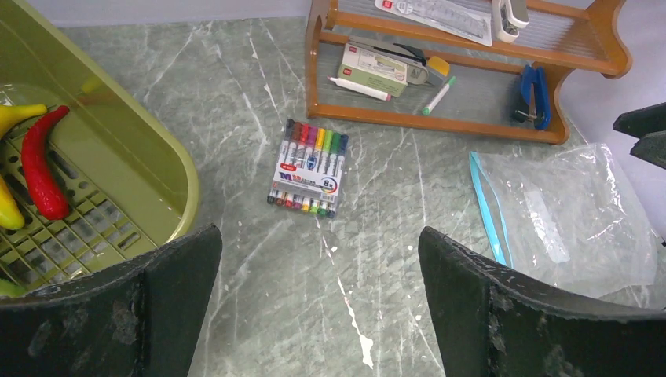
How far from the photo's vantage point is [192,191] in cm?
27.1

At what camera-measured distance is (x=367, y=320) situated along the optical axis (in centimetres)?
42.6

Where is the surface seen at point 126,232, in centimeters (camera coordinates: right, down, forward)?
(-23.6, 4.8, 38.6)

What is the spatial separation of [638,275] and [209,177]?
0.707m

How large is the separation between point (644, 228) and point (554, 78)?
32.0 cm

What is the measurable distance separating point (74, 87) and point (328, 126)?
330 mm

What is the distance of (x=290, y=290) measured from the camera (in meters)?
0.420

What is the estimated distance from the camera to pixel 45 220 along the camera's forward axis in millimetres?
371

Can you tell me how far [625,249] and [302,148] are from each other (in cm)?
58.1

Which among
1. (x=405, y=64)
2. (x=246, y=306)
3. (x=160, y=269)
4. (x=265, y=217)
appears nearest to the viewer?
(x=160, y=269)

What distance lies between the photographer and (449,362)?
0.355ft

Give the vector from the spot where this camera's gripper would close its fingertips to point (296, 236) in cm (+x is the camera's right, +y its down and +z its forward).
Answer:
(-4.1, 4.4, 30.3)

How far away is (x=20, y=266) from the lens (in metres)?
0.345

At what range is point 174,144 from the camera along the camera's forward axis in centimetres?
28.6

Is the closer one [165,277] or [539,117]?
[165,277]

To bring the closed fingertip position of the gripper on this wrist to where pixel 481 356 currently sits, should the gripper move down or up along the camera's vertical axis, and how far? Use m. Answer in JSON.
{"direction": "down", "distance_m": 0.025}

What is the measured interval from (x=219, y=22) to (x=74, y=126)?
0.987 ft

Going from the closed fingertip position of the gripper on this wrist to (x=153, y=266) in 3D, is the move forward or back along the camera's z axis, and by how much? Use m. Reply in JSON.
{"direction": "back", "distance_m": 0.055}

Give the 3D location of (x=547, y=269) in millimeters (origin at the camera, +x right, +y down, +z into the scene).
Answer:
(335, 123, 523)

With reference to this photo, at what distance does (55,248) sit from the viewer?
14.19 inches

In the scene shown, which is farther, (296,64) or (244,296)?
(296,64)

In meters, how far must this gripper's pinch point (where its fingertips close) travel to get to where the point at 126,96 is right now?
0.249

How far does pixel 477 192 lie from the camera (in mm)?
551

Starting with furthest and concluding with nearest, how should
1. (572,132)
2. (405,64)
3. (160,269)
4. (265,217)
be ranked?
(572,132)
(405,64)
(265,217)
(160,269)

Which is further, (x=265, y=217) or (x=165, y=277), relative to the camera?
(x=265, y=217)

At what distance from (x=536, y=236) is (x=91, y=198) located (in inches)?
25.13

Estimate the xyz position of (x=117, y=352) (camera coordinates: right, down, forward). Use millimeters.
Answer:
(-50, 38, 78)
